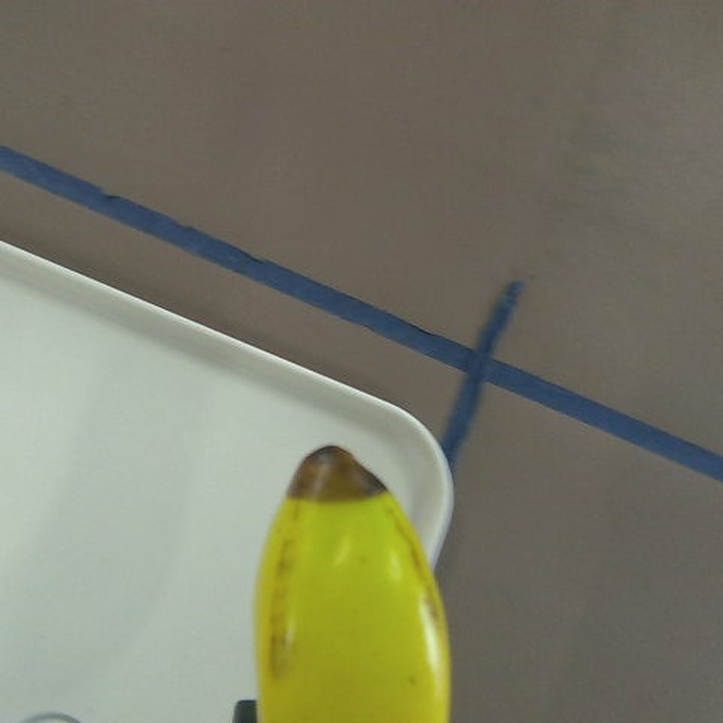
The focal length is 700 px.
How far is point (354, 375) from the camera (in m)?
0.289
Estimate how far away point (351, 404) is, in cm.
27.9
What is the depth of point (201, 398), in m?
0.280
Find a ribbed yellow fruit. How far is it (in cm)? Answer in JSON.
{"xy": [351, 624], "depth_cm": 12.3}
